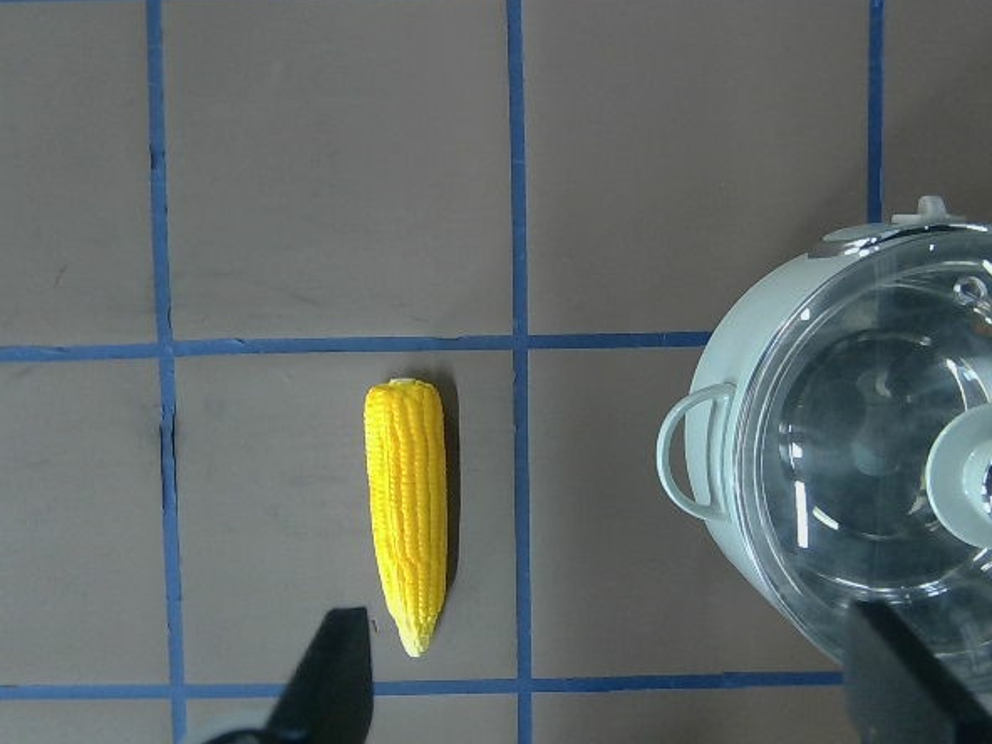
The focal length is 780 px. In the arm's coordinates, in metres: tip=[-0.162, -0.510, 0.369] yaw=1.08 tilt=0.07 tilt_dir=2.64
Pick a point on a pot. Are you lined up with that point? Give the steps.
Pot: pixel (877, 408)
Spot straight below the gripper: (559, 410)
Offset right in the picture: about 0.187 m
Offset up in the picture: about 0.008 m
Picture right, in the arm's axes = (cos(yaw), sin(yaw)) = (cos(1.08), sin(1.08)) = (0.471, 0.882)
Picture up, in the arm's axes = (-sin(yaw), cos(yaw)) = (-0.882, 0.471)
Move = offset right * picture right + offset up * picture up = 0.187 * (0.471, 0.882) + 0.008 * (-0.882, 0.471) = (0.081, 0.169) m
Target = tip + move = (-0.162, -0.510) + (0.081, 0.169) = (-0.081, -0.341) m
Distance to move = sqrt(0.081^2 + 0.169^2) = 0.187 m
Lined up (within 0.02 m)? 0.187 >= 0.02, so no
